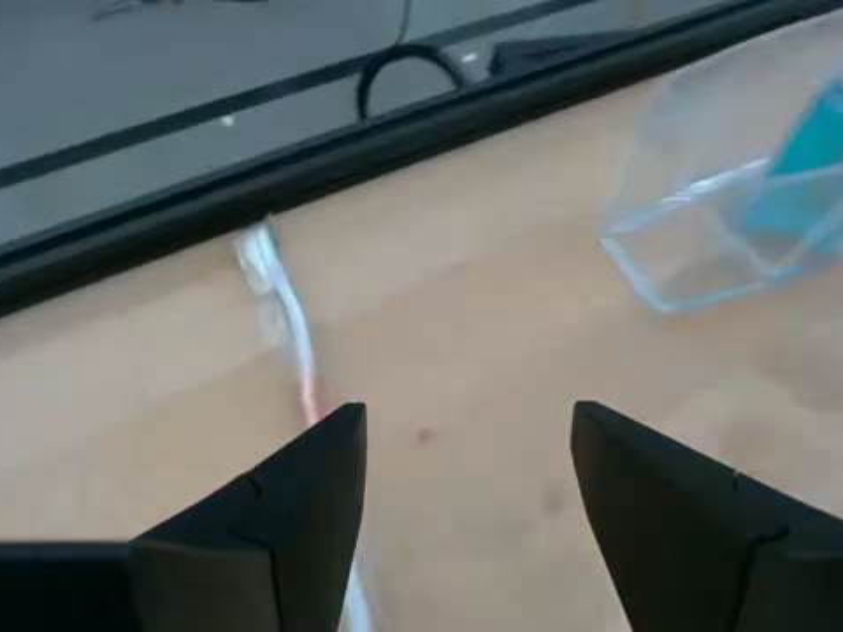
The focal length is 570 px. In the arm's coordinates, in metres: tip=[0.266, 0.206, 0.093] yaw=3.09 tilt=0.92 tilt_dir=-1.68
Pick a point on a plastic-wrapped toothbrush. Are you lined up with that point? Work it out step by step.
Plastic-wrapped toothbrush: at (255, 244)
Going straight down, the gripper lands at: (424, 531)
Offset right in the picture ≈ -0.071 m
Offset up in the picture ≈ 0.114 m
Picture right, in the arm's axes = (cos(yaw), sin(yaw)) = (cos(3.09), sin(3.09)) = (-0.999, 0.052)
Picture up, in the arm's axes = (-sin(yaw), cos(yaw)) = (-0.052, -0.999)
Move = offset right × picture right + offset up × picture up = -0.071 × (-0.999, 0.052) + 0.114 × (-0.052, -0.999) = (0.065, -0.118) m
Goal = tip + move = (0.266, 0.206) + (0.065, -0.118) = (0.331, 0.088) m
Distance to move = √(0.065² + (-0.118)²) = 0.135 m
Lined up (within 0.02 m)? 0.135 ≥ 0.02, so no
